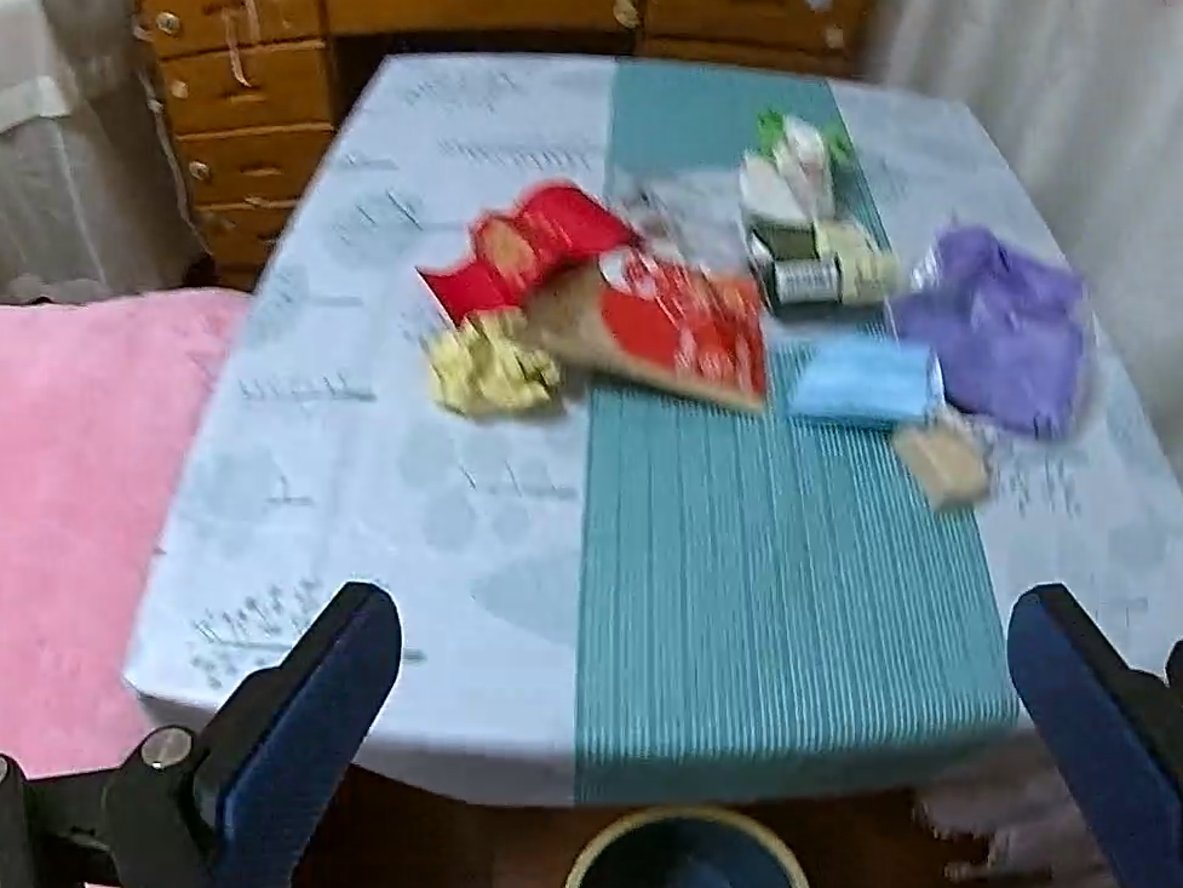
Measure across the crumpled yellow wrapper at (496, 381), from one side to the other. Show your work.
Physical size ≈ 5.9 cm
Edges: (490, 316), (500, 417)
Size in pixels = √((500 − 490)² + (417 − 316)²) = 101 px
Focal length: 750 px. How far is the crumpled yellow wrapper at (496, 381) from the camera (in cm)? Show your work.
Distance from the camera = focal length × physical size ÷ size in pixels = 750 × 5.9 ÷ 101 = 43.8 cm
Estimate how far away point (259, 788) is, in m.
0.067
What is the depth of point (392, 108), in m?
0.641
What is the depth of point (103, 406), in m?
0.518
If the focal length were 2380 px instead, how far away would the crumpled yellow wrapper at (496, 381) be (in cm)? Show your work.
Distance from the camera = focal length × physical size ÷ size in pixels = 2380 × 5.9 ÷ 101 = 139.0 cm
